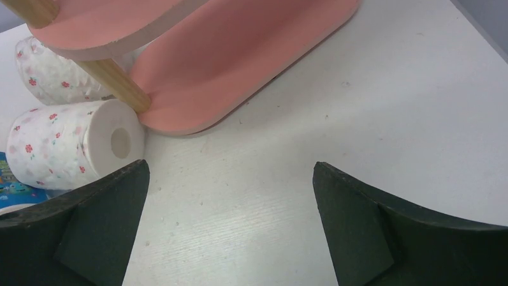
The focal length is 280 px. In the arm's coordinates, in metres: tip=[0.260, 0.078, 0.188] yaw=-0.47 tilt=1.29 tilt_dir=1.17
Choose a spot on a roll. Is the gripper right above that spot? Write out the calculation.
Roll: pixel (73, 142)
Going straight down, the gripper lands at: (269, 212)
Error right in the picture ≈ -0.190 m
Error up in the picture ≈ 0.062 m
Picture right, in the arm's axes = (cos(yaw), sin(yaw)) = (cos(-0.47), sin(-0.47)) = (0.892, -0.453)
Picture up, in the arm's axes = (-sin(yaw), cos(yaw)) = (0.453, 0.892)
Move = error right · picture right + error up · picture up = -0.190 · (0.892, -0.453) + 0.062 · (0.453, 0.892) = (-0.141, 0.141) m
Target = tip + move = (0.260, 0.078) + (-0.141, 0.141) = (0.119, 0.219) m
Length of the move = √((-0.141)² + 0.141²) = 0.199 m
Lined up (within 0.02 m)? 0.199 ≥ 0.02, so no
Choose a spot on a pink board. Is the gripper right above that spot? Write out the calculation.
Pink board: pixel (208, 64)
Going straight down, the gripper lands at: (269, 212)
Error right in the picture ≈ -0.072 m
Error up in the picture ≈ 0.199 m
Picture right, in the arm's axes = (cos(yaw), sin(yaw)) = (cos(-0.47), sin(-0.47)) = (0.892, -0.453)
Picture up, in the arm's axes = (-sin(yaw), cos(yaw)) = (0.453, 0.892)
Move = error right · picture right + error up · picture up = -0.072 · (0.892, -0.453) + 0.199 · (0.453, 0.892) = (0.026, 0.210) m
Target = tip + move = (0.260, 0.078) + (0.026, 0.210) = (0.286, 0.288) m
Length of the move = √(0.026² + 0.210²) = 0.212 m
Lined up (within 0.02 m)? 0.212 ≥ 0.02, so no
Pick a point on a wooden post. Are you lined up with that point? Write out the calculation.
Wooden post: pixel (103, 69)
Going straight down, the gripper lands at: (269, 212)
Error right in the picture ≈ -0.156 m
Error up in the picture ≈ 0.136 m
Picture right, in the arm's axes = (cos(yaw), sin(yaw)) = (cos(-0.47), sin(-0.47)) = (0.892, -0.453)
Picture up, in the arm's axes = (-sin(yaw), cos(yaw)) = (0.453, 0.892)
Move = error right · picture right + error up · picture up = -0.156 · (0.892, -0.453) + 0.136 · (0.453, 0.892) = (-0.078, 0.192) m
Target = tip + move = (0.260, 0.078) + (-0.078, 0.192) = (0.182, 0.270) m
Length of the move = √((-0.078)² + 0.192²) = 0.207 m
Lined up (within 0.02 m)? 0.207 ≥ 0.02, so no
